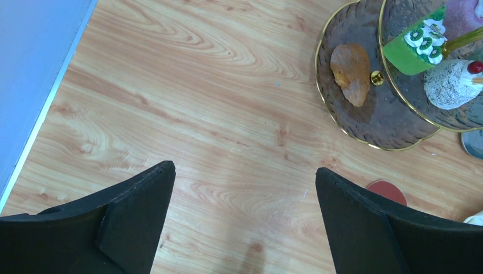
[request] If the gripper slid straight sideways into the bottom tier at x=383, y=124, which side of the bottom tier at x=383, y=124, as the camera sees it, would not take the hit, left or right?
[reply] Right.
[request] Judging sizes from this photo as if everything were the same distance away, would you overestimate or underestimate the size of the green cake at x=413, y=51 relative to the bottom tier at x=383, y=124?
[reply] Overestimate.
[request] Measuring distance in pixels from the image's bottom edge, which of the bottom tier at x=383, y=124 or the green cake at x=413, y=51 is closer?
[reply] The bottom tier.
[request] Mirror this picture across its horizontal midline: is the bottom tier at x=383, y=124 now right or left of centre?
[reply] Right.
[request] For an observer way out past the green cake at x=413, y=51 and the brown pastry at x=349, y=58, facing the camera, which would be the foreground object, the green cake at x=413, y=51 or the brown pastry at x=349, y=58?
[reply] The brown pastry.
